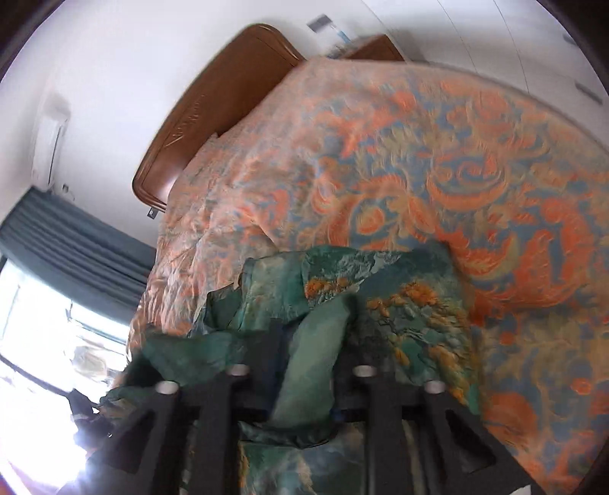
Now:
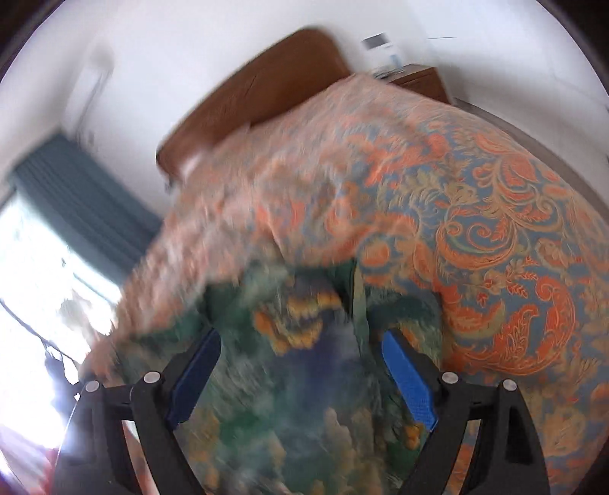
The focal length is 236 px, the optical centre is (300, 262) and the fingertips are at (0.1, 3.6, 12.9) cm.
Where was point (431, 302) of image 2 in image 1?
[440, 251]
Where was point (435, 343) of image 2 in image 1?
[455, 293]
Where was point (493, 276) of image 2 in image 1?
[496, 210]
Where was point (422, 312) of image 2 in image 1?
[434, 264]
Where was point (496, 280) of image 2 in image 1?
[500, 214]
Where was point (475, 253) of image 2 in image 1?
[471, 193]
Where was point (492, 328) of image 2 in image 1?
[510, 263]
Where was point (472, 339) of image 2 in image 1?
[492, 280]
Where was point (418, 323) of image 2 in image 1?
[433, 277]
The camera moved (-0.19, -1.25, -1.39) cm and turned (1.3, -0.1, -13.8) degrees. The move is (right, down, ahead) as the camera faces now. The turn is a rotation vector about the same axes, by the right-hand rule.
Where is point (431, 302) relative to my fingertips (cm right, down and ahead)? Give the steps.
Same point in image 1: (440, 251)
Lens distortion: too large to triangulate
Depth by eye ≈ 19.2 cm
Right of the camera ≈ 12.2 cm
Down from the camera ≈ 3.7 cm
From the fingertips = (right, down, depth) − fingertips = (12.2, 3.7, 19.2) − (0.1, 3.6, 12.9) = (12.1, 0.1, 6.3) cm
Between the fingers? no
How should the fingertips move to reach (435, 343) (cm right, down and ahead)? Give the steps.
Same point in image 1: (455, 293)
Lens distortion: too large to triangulate
Depth by eye ≈ 16.6 cm
Right of the camera ≈ 11.3 cm
Down from the camera ≈ 6.8 cm
From the fingertips = (right, down, depth) − fingertips = (11.3, 6.8, 16.6) − (0.1, 3.6, 12.9) = (11.2, 3.2, 3.7) cm
Between the fingers? no
